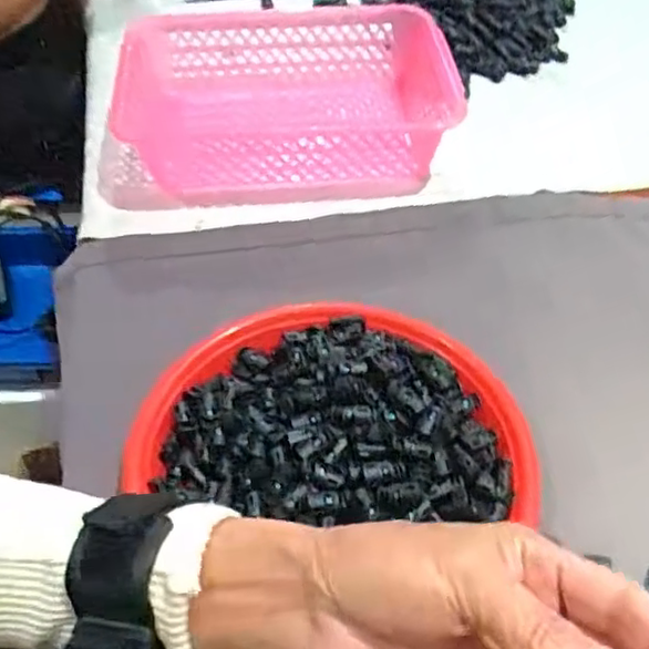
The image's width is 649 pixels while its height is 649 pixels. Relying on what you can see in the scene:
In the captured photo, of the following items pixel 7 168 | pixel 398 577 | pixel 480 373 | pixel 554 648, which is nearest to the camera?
pixel 554 648

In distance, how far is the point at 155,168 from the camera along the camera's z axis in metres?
0.66

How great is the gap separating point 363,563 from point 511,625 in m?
0.05

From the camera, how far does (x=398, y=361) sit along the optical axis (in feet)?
1.64

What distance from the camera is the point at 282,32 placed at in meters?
0.75

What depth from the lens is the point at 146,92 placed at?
31.01 inches

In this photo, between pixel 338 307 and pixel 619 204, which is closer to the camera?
pixel 338 307

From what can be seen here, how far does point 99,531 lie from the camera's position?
0.27m

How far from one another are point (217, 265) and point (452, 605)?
0.44 metres

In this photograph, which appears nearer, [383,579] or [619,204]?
[383,579]

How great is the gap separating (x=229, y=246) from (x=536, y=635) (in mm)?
469

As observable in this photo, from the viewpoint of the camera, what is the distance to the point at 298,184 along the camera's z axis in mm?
679

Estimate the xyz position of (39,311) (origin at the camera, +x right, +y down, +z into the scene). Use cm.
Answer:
(-38.2, -1.7, 95.6)

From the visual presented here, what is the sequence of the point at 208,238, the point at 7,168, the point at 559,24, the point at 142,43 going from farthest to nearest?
the point at 7,168 > the point at 559,24 > the point at 142,43 > the point at 208,238

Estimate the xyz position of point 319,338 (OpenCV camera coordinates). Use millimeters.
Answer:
(-4, 10, 519)

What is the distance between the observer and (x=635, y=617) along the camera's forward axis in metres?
0.22

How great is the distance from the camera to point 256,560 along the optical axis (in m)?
0.25

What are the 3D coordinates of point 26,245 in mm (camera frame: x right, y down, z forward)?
(-433, -114, 1036)

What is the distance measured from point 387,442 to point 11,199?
0.81 meters

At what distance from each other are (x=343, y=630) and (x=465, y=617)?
0.140 feet

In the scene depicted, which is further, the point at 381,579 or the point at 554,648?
the point at 381,579

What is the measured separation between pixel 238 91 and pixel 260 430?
469mm

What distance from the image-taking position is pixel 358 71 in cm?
79.5
